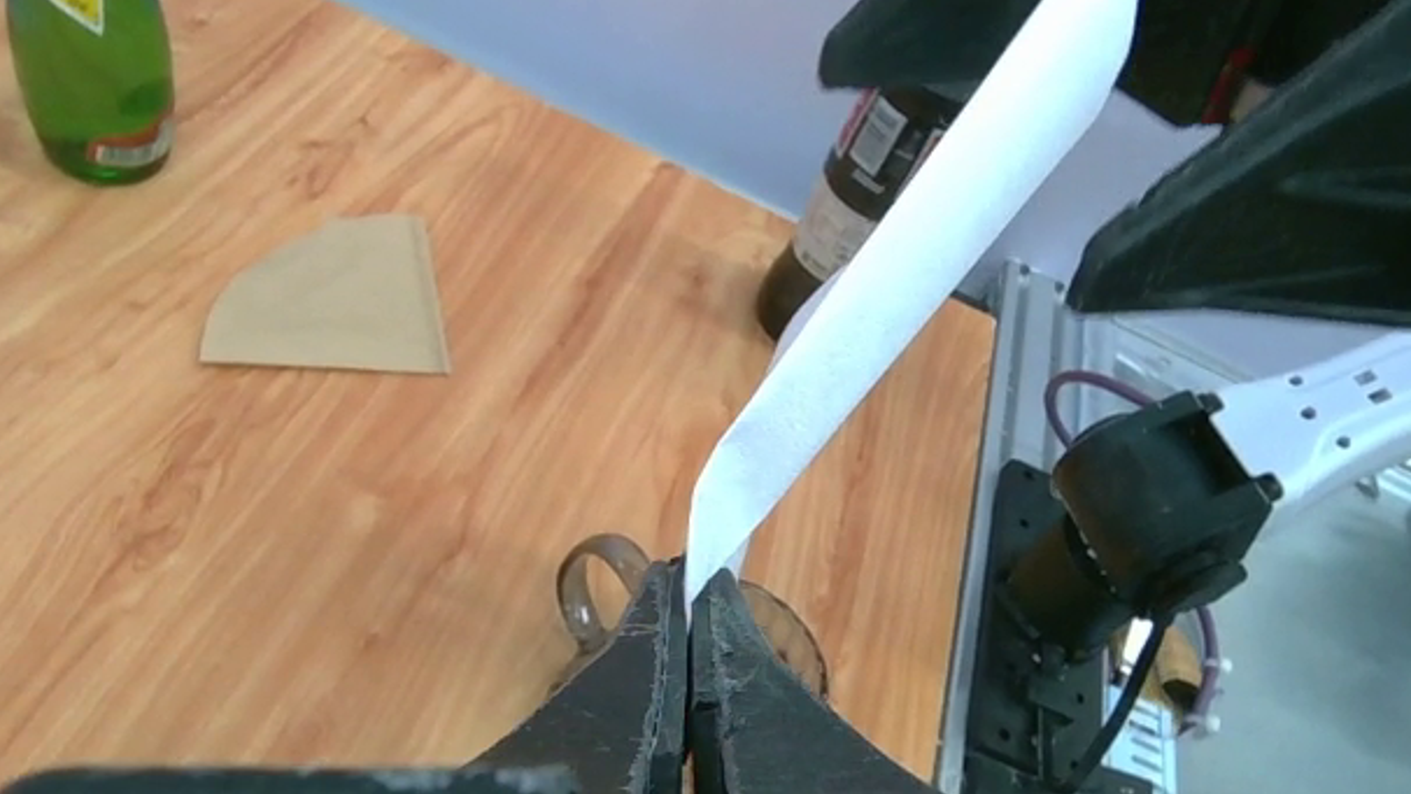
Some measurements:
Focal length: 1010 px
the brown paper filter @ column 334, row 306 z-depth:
20.5 in
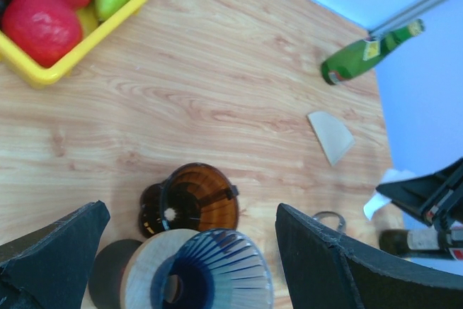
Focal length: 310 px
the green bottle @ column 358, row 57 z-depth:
23.8 in
